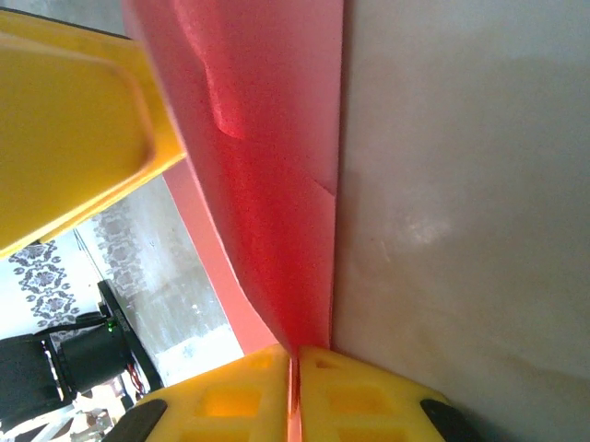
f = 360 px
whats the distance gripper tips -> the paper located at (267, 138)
2.3 in from the fingertips.
